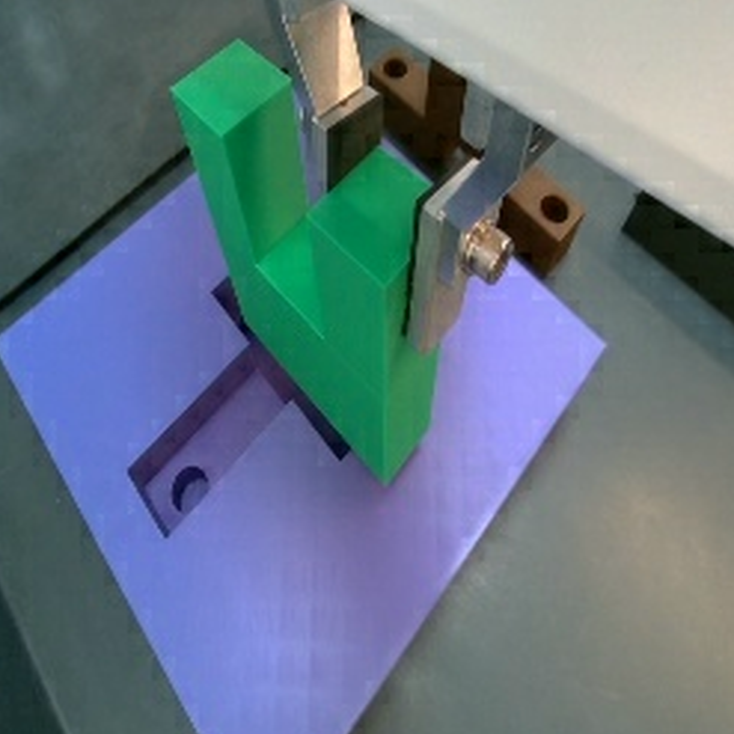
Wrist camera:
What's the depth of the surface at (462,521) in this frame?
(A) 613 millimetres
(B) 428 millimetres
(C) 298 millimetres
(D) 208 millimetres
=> D
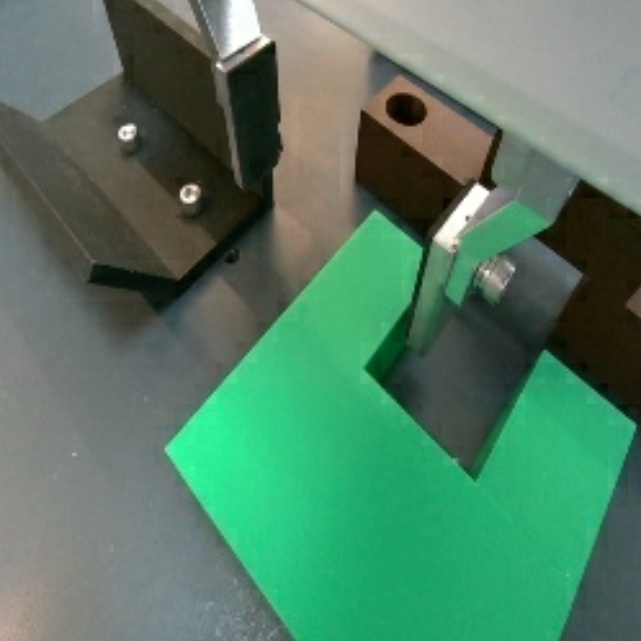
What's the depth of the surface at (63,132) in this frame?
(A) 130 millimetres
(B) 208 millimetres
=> B
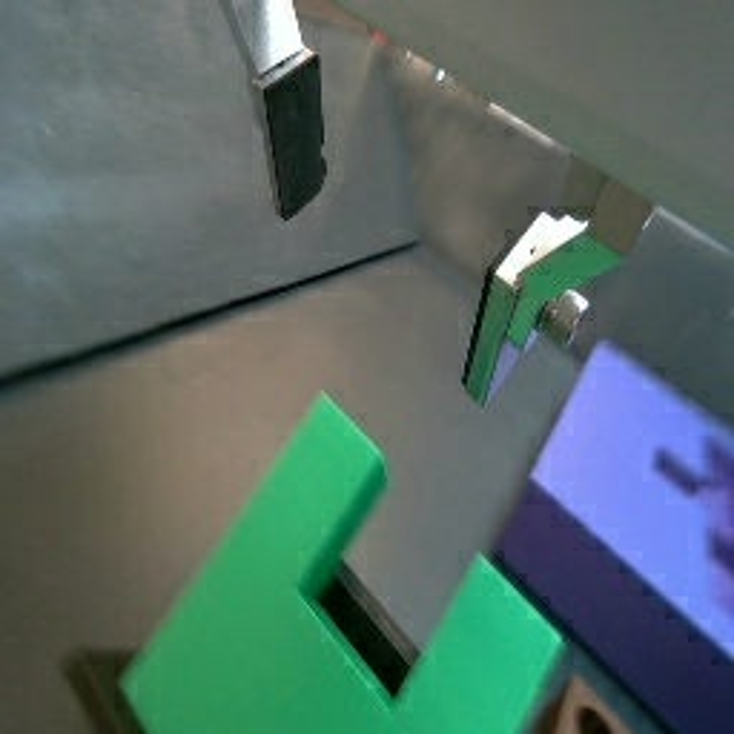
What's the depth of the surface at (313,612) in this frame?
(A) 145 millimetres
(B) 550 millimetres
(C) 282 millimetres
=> A
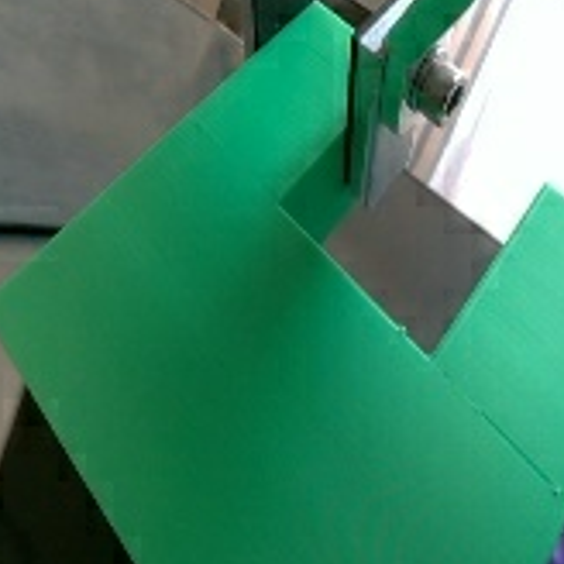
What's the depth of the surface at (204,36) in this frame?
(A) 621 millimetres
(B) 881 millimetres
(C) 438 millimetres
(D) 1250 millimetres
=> A
